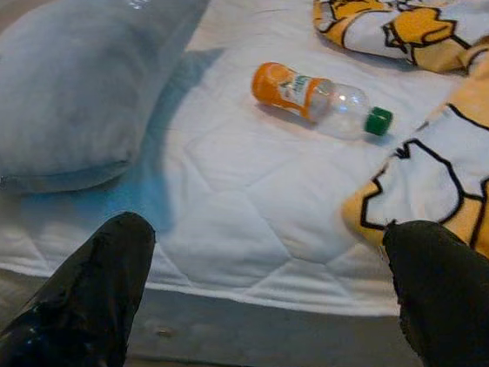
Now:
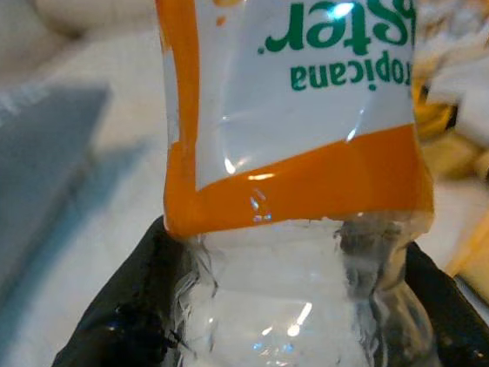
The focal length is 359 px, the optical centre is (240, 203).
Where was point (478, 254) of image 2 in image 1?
[457, 102]
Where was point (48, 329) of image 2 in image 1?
[196, 142]
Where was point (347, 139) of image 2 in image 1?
out of view
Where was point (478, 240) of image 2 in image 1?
[457, 96]
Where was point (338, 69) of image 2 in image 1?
out of view
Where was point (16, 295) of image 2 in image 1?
[162, 128]
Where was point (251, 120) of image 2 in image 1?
out of view
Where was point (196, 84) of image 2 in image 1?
out of view
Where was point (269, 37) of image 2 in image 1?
out of view
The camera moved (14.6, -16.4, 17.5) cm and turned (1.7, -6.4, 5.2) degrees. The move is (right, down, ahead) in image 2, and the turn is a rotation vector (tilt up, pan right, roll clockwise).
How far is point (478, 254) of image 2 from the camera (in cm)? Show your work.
In image 1: (457, 102)
Lens distortion: small
Without the rotation = (457, 102) rotated by (-1.7, 6.4, -5.2) degrees = (503, 84)
Parallax in y = 84 - 254 = -170 px
Pixels from centre = 84 - 203 = -119 px
Depth = (focal length * move down - pixels from centre * move ahead) / parallax = (359 * (-16.4) - (-119) * 17.5) / (-170) = (-5887.6 - (-2082.5)) / (-170) = -3805.1 / (-170) = 22.4 cm
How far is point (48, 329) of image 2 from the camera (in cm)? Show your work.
In image 1: (196, 142)
Lens distortion: small
Without the rotation = (196, 142) rotated by (-1.7, 6.4, -5.2) degrees = (232, 156)
Parallax in x = 232 - 48 = 184 px
Pixels from centre = 232 - 240 = -8 px
Depth = (focal length * move right - pixels from centre * move ahead) / parallax = (359 * 14.6 - (-8) * 17.5) / 184 = (5241.4 - (-140)) / 184 = 5381.4 / 184 = 29.2 cm
